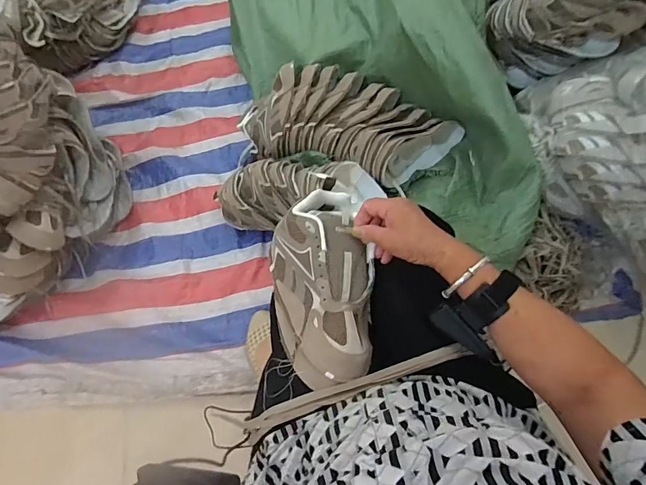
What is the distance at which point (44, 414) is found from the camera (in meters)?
0.890

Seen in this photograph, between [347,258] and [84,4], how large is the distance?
1.129 m

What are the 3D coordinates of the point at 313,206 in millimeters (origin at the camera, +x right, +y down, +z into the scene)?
(-13, -51, 558)

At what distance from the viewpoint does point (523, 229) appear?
821 millimetres

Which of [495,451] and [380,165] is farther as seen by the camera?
[380,165]

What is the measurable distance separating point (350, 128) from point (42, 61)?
0.920 meters

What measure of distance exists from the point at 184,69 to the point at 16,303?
798mm

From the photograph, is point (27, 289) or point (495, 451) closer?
point (495, 451)

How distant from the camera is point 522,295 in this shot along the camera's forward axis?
0.405 m

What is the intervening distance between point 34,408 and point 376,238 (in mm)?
902

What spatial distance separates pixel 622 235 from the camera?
85.1cm

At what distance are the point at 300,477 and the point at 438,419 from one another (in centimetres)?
16.0

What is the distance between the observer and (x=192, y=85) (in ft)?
3.878

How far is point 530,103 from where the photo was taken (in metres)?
0.962

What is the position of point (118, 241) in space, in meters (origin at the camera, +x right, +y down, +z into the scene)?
(-0.518, -0.004, 1.013)

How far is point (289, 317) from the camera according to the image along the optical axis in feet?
1.652

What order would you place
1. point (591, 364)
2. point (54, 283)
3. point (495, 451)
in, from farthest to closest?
point (54, 283) → point (591, 364) → point (495, 451)

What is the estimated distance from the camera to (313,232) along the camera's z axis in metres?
0.500

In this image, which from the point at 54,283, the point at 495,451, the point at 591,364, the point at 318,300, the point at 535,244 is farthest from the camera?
the point at 54,283

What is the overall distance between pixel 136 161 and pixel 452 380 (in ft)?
3.237

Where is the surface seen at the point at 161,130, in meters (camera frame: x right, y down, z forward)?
(-0.450, -0.313, 1.116)

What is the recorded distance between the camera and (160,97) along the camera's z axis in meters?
1.194

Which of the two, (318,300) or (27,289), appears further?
(27,289)
